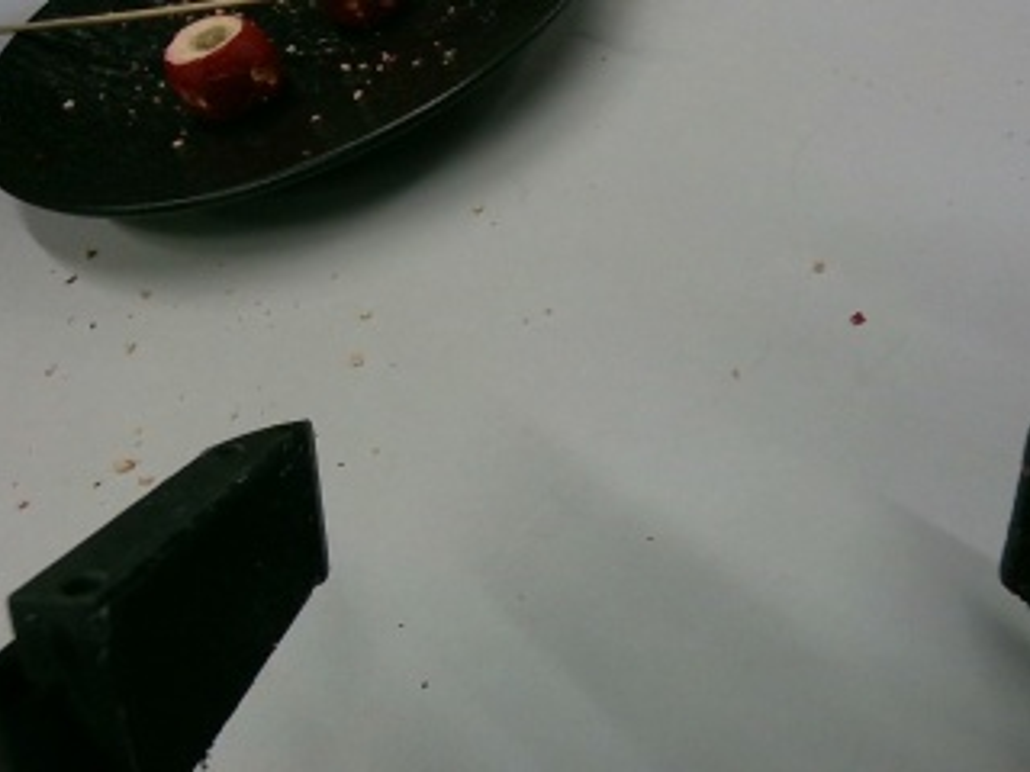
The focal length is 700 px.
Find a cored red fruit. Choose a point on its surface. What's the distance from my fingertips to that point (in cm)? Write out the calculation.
Where the fingertips would meet: at (652, 426), depth: about 11.2 cm
Cored red fruit: at (220, 59), depth: about 19.5 cm
Ahead = object depth - fingertip depth = 19.5 - 11.2 = 8.3 cm
Right of the fingertips: about -11.4 cm
Down from the fingertips: about -9.8 cm
Distance = sqrt(ahead^2 + right^2 + down^2) = sqrt(8.3^2 + (-11.4)^2 + (-9.8)^2) = 17.2 cm
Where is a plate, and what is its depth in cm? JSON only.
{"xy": [94, 149], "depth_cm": 20.5}
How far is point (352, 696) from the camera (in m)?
0.116
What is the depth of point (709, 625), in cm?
11.1
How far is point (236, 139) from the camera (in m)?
0.197
